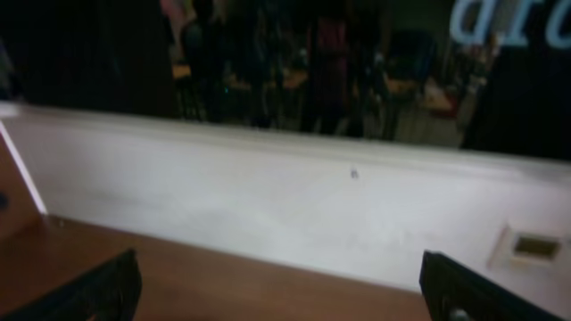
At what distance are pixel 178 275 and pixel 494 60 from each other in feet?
2.97

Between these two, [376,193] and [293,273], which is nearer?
[376,193]

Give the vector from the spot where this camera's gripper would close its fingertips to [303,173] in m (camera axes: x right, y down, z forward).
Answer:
(0.050, -0.001, 0.601)

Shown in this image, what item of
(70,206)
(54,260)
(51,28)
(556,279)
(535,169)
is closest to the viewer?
(535,169)

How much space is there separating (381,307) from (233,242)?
437 mm

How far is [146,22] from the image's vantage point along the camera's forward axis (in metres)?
0.69

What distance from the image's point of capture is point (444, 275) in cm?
8.2

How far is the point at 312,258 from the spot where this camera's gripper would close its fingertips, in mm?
759

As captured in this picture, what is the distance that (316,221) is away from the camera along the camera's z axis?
74.9cm

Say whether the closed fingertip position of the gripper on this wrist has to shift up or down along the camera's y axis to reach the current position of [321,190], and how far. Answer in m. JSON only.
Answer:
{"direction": "down", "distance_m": 0.040}

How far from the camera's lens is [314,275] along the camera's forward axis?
2.663 feet

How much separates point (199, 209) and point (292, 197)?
28.5 centimetres

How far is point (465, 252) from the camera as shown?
68.2 cm

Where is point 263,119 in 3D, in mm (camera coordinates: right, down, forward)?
(-49, -103, 738)

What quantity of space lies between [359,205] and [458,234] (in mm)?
231

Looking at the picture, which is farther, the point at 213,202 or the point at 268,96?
the point at 213,202

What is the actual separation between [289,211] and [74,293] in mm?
703

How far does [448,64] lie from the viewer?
23.06 inches

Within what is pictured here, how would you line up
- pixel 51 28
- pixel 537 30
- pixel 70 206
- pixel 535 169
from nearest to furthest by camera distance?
pixel 537 30 < pixel 535 169 < pixel 51 28 < pixel 70 206

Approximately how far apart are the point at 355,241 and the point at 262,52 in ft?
1.71

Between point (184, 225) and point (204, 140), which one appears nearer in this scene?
point (204, 140)

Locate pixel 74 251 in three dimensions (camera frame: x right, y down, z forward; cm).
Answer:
(-63.1, 28.0, 86.7)

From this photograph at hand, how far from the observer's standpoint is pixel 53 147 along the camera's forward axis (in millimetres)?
873

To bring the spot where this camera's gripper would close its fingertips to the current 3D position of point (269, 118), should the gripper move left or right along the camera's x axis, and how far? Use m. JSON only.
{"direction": "left", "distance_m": 0.033}

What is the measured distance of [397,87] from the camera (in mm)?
629

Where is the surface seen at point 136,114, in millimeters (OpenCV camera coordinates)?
(-418, -128, 821)

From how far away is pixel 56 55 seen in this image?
79.1cm
